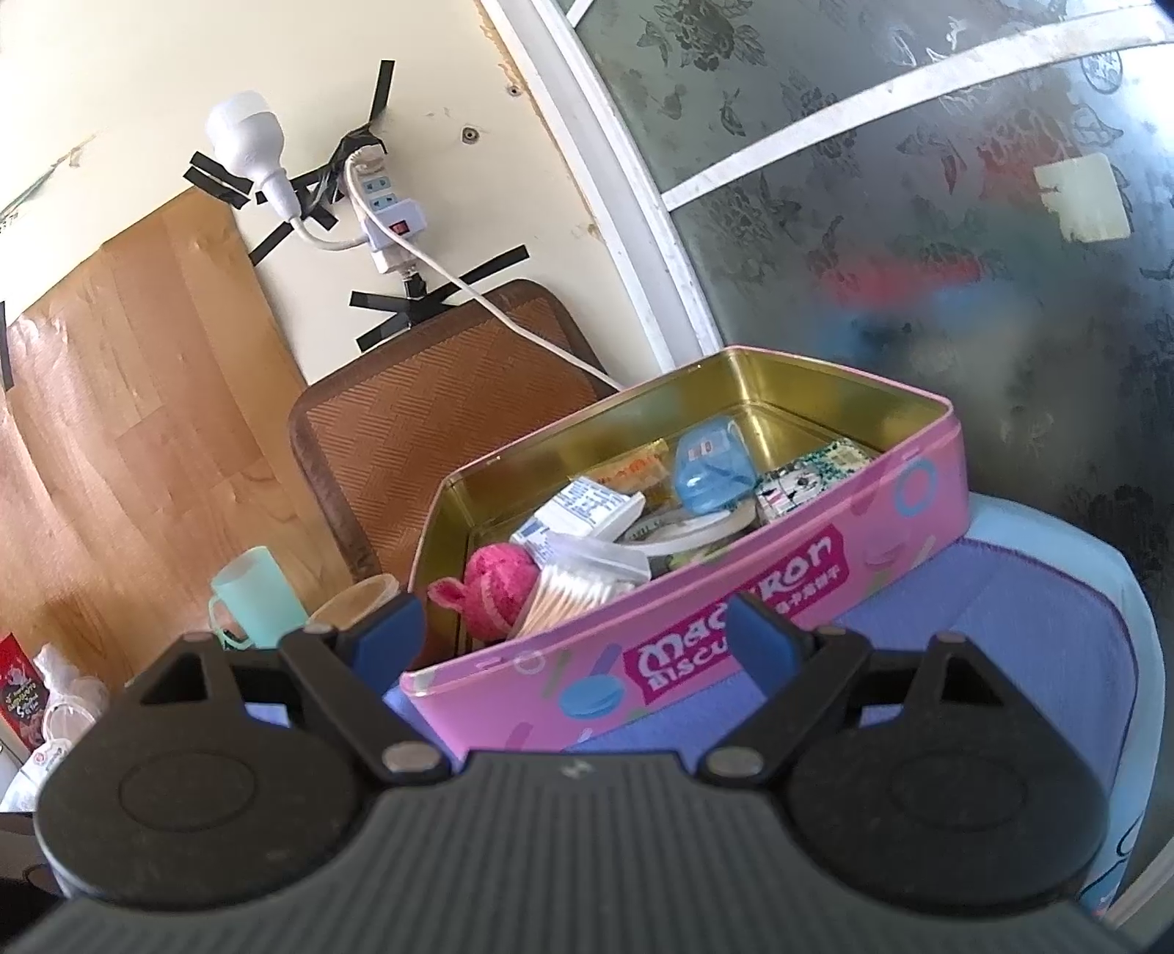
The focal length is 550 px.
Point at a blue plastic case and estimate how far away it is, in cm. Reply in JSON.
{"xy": [709, 467], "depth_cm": 32.1}
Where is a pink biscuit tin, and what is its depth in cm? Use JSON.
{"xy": [661, 661], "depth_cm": 21.5}
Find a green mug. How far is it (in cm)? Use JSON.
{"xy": [254, 595], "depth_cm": 48.6}
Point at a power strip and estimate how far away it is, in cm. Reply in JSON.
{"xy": [382, 213], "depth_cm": 49.8}
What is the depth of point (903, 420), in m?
0.27
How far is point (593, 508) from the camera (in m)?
0.34
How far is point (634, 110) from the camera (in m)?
0.52
